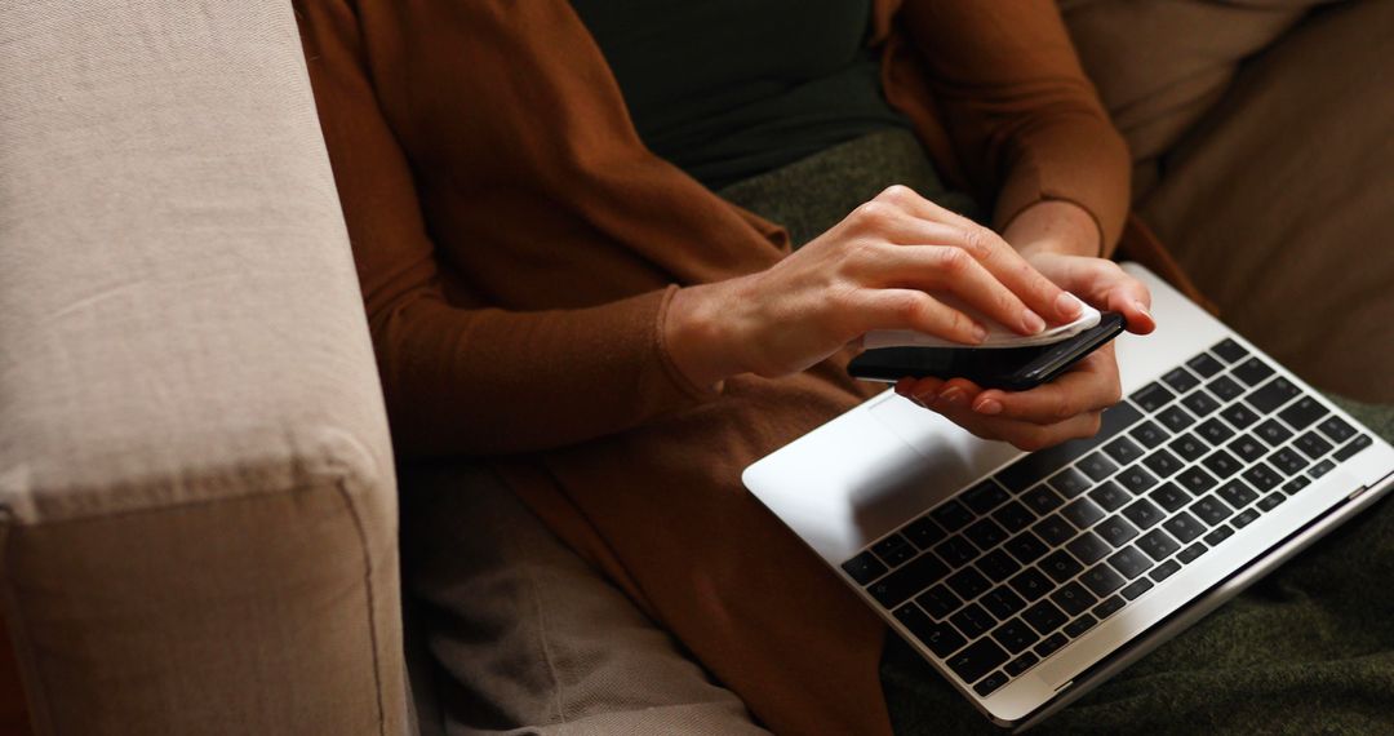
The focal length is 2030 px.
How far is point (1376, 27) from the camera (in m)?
1.313
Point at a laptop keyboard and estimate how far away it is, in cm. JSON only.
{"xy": [1101, 514], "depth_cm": 109.4}
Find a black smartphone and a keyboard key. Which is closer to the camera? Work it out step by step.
Black smartphone: at (988, 360), depth: about 100.9 cm
Keyboard key: at (1066, 451), depth: about 112.4 cm
Depths: 100.9 < 112.4
Closer to the camera: black smartphone
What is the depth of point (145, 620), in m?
0.797
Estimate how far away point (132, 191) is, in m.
0.847
